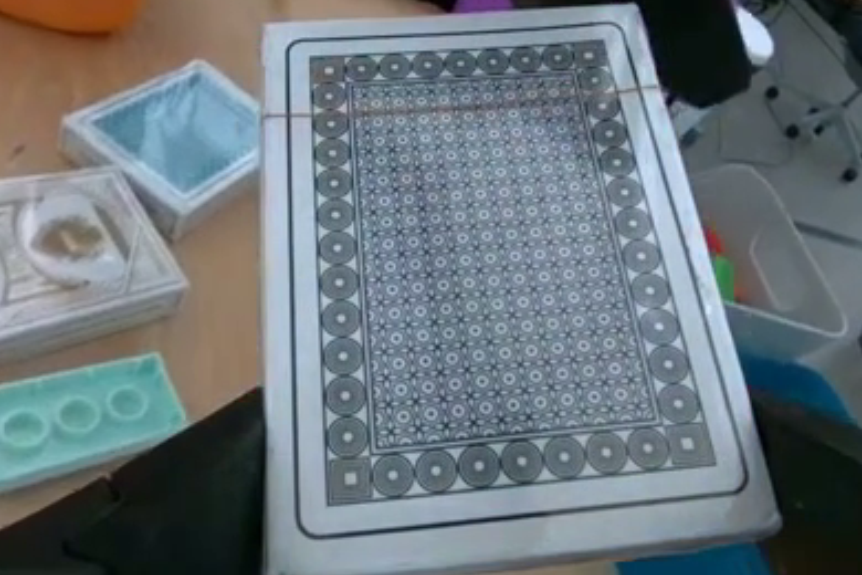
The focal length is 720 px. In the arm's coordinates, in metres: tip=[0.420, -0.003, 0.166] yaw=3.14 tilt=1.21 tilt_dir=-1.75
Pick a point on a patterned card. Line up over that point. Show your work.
Patterned card: at (487, 277)
Where the gripper would land: (507, 411)
Offset right in the picture ≈ -0.011 m
Offset up in the picture ≈ 0.011 m
Picture right, in the arm's axes = (cos(yaw), sin(yaw)) = (cos(3.14), sin(3.14)) = (-1.000, 0.002)
Picture up, in the arm's axes = (-sin(yaw), cos(yaw)) = (-0.002, -1.000)
Move = offset right × picture right + offset up × picture up = -0.011 × (-1.000, 0.002) + 0.011 × (-0.002, -1.000) = (0.011, -0.011) m
Goal = tip + move = (0.420, -0.003) + (0.011, -0.011) = (0.431, -0.014) m
Distance to move = √(0.011² + (-0.011)²) = 0.016 m
Lined up before the move (within 0.02 m)? 0.016 < 0.02, so yes
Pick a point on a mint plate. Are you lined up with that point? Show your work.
Mint plate: at (69, 421)
Where the gripper would land: (507, 411)
Offset right in the picture ≈ -0.075 m
Offset up in the picture ≈ 0.069 m
Picture right, in the arm's axes = (cos(yaw), sin(yaw)) = (cos(3.14), sin(3.14)) = (-1.000, 0.002)
Picture up, in the arm's axes = (-sin(yaw), cos(yaw)) = (-0.002, -1.000)
Move = offset right × picture right + offset up × picture up = -0.075 × (-1.000, 0.002) + 0.069 × (-0.002, -1.000) = (0.075, -0.069) m
Goal = tip + move = (0.420, -0.003) + (0.075, -0.069) = (0.495, -0.072) m
Distance to move = √(0.075² + (-0.069)²) = 0.102 m
Lined up (within 0.02 m)? 0.102 ≥ 0.02, so no
